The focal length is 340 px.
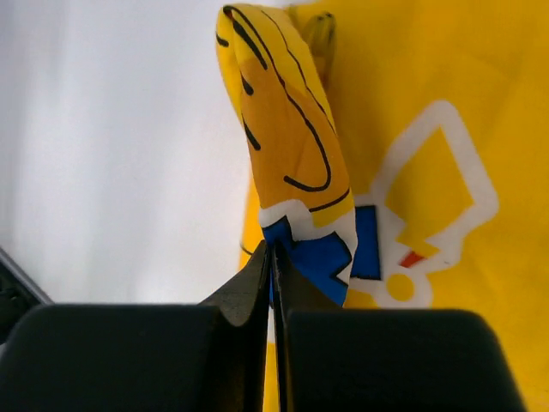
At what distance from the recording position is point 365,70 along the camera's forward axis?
17.7cm

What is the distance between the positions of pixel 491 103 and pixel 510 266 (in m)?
0.08

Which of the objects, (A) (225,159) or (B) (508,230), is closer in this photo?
(B) (508,230)

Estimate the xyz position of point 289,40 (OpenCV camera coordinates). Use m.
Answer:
(0.006, -0.072, 0.147)

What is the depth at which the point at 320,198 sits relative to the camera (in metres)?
0.14

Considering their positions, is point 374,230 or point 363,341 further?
point 374,230

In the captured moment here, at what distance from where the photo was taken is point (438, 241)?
0.18m

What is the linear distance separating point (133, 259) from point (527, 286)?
0.30 meters

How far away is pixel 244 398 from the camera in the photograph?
0.06m

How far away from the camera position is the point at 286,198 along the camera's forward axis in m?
0.14

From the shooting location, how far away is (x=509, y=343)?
0.554ft

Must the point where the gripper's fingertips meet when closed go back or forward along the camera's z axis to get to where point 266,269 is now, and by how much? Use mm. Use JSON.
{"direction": "back", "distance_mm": 41}

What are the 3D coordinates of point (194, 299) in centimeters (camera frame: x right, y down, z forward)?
(-7.0, 8.0, 28.6)

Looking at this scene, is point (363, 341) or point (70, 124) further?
point (70, 124)

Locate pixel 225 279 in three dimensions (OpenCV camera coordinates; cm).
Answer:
(-4.0, 5.8, 26.4)

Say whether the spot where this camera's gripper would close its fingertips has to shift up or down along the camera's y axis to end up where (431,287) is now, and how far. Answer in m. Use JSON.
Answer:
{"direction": "down", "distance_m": 0.027}

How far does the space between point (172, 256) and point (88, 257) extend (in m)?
0.13

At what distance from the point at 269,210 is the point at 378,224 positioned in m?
0.08

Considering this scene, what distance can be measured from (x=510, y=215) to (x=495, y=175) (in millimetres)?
21

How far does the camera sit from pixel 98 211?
333mm

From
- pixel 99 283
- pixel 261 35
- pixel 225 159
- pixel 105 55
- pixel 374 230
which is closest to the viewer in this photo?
pixel 261 35

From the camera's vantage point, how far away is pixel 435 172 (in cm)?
17.2

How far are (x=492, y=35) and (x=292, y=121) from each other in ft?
0.33

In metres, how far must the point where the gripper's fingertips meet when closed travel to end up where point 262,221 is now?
0.02

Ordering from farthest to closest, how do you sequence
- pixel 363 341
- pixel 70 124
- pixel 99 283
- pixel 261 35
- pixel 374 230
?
pixel 99 283 > pixel 70 124 > pixel 374 230 > pixel 261 35 > pixel 363 341

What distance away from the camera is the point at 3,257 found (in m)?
0.46

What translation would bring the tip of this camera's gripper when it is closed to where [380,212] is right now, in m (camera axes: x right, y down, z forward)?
(0.062, -0.014, 0.039)
